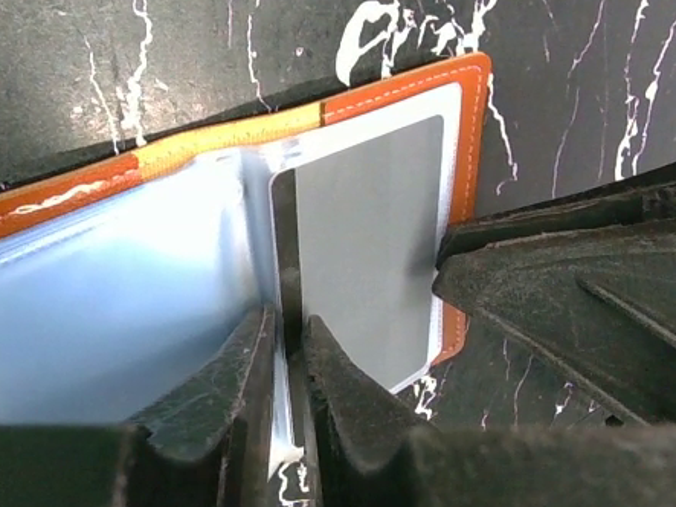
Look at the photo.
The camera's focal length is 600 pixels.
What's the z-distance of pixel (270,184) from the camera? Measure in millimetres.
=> Pixel (270,184) sits about 138 millimetres away.
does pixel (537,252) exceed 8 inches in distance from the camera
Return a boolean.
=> False
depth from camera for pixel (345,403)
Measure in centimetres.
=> Estimated at 8.9 centimetres.
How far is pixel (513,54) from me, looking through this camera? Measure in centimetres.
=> Depth: 17.8 centimetres.
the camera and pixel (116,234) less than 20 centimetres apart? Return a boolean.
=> True
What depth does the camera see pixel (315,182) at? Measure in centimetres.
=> Roughly 14.5 centimetres from the viewpoint.
